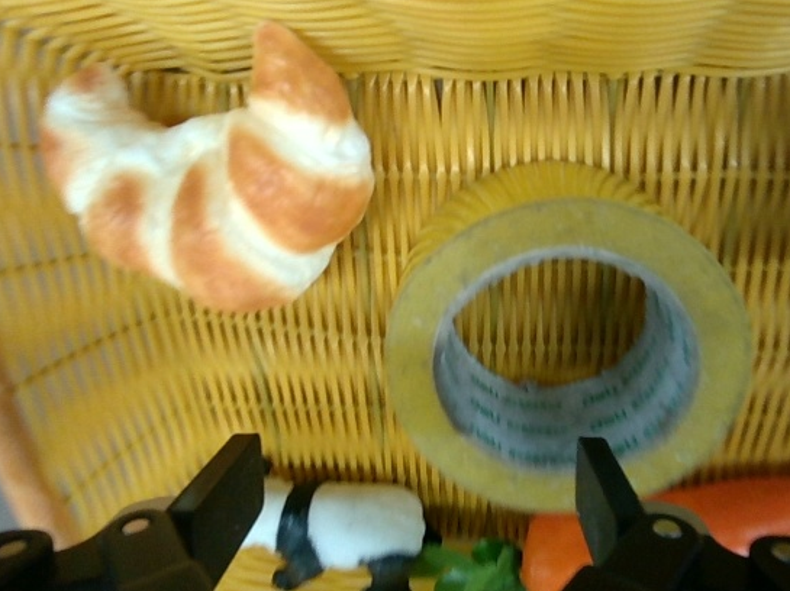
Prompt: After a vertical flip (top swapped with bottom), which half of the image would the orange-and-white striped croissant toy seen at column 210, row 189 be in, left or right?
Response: left

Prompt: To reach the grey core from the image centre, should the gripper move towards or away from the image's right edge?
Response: towards

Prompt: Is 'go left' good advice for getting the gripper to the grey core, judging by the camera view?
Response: no

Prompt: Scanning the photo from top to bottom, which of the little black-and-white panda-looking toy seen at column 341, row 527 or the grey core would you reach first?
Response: the grey core

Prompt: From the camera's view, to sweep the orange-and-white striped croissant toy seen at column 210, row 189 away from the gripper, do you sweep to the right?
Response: no

